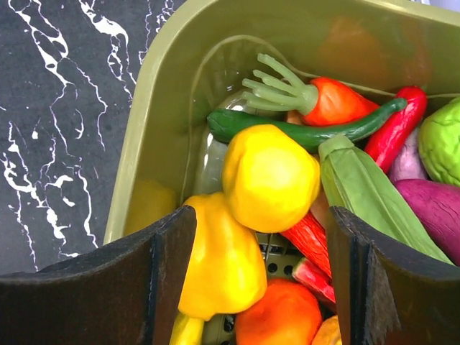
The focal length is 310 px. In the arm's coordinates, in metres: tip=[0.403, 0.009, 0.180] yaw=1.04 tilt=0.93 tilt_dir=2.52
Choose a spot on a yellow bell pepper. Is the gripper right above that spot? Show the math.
Yellow bell pepper: pixel (271, 169)
Going straight down, the gripper lands at: (253, 206)
Error right in the image ≈ 0.011 m
Error up in the image ≈ 0.023 m
Image right, in the arm's axes = (cos(yaw), sin(yaw)) = (cos(1.04), sin(1.04)) = (0.506, 0.862)
Image up, in the arm's axes = (-sin(yaw), cos(yaw)) = (-0.862, 0.506)
Move = error right × image right + error up × image up = 0.011 × (0.506, 0.862) + 0.023 × (-0.862, 0.506) = (-0.014, 0.021) m
Goal = tip + move = (0.403, 0.009) + (-0.014, 0.021) = (0.389, 0.030) m
Length of the move = √((-0.014)² + 0.021²) = 0.025 m
Lined up (within 0.02 m)? 0.025 ≥ 0.02, so no
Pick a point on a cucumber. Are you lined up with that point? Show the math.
Cucumber: pixel (226, 121)
Going straight down, the gripper lands at: (253, 206)
Error right in the image ≈ -0.017 m
Error up in the image ≈ 0.067 m
Image right, in the arm's axes = (cos(yaw), sin(yaw)) = (cos(1.04), sin(1.04)) = (0.506, 0.862)
Image up, in the arm's axes = (-sin(yaw), cos(yaw)) = (-0.862, 0.506)
Move = error right × image right + error up × image up = -0.017 × (0.506, 0.862) + 0.067 × (-0.862, 0.506) = (-0.066, 0.019) m
Goal = tip + move = (0.403, 0.009) + (-0.066, 0.019) = (0.337, 0.028) m
Length of the move = √((-0.066)² + 0.019²) = 0.069 m
Lined up (within 0.02 m)? 0.069 ≥ 0.02, so no
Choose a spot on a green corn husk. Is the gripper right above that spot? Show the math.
Green corn husk: pixel (360, 190)
Going straight down, the gripper lands at: (253, 206)
Error right in the image ≈ 0.066 m
Error up in the image ≈ 0.010 m
Image right, in the arm's axes = (cos(yaw), sin(yaw)) = (cos(1.04), sin(1.04)) = (0.506, 0.862)
Image up, in the arm's axes = (-sin(yaw), cos(yaw)) = (-0.862, 0.506)
Move = error right × image right + error up × image up = 0.066 × (0.506, 0.862) + 0.010 × (-0.862, 0.506) = (0.025, 0.062) m
Goal = tip + move = (0.403, 0.009) + (0.025, 0.062) = (0.428, 0.071) m
Length of the move = √(0.025² + 0.062²) = 0.067 m
Lined up (within 0.02 m)? 0.067 ≥ 0.02, so no
